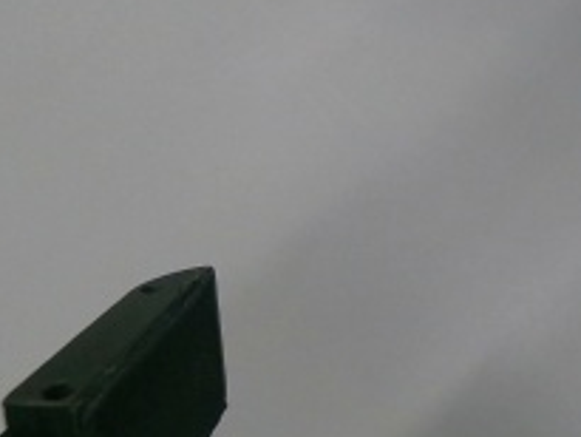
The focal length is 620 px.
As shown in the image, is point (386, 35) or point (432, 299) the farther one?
point (386, 35)

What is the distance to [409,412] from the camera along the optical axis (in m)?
0.143

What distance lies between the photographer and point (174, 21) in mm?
267

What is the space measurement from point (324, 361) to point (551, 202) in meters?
0.075

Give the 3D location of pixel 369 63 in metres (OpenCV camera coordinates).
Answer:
(0.028, -0.053, 0.214)

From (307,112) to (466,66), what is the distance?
0.055m

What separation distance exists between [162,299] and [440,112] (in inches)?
5.02

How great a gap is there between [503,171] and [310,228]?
5.9 cm

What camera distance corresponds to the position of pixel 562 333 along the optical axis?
0.455ft

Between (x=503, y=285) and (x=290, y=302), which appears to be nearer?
(x=503, y=285)

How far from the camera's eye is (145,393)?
0.079 m

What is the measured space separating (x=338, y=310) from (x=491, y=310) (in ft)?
0.136

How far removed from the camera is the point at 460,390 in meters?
0.141

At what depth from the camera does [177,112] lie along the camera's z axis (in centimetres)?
23.6

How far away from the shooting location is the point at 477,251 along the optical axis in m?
0.160

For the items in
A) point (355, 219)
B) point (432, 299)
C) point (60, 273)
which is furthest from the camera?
point (60, 273)

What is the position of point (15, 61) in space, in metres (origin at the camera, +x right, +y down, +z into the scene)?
(-0.113, -0.066, 0.291)

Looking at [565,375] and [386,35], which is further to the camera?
[386,35]

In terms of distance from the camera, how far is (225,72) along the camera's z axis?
0.782 ft

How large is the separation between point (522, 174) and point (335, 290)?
62 millimetres

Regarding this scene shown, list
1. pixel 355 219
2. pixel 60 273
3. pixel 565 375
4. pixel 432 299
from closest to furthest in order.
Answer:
1. pixel 565 375
2. pixel 432 299
3. pixel 355 219
4. pixel 60 273

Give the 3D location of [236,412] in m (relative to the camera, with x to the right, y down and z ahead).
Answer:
(-0.013, 0.050, 0.161)

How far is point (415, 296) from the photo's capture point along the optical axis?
0.160 meters
